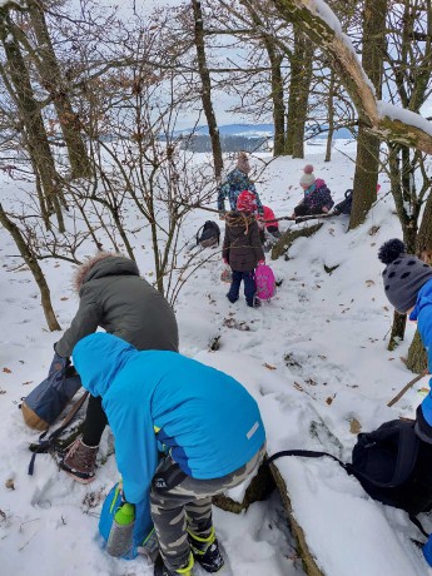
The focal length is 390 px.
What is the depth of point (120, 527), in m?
2.100
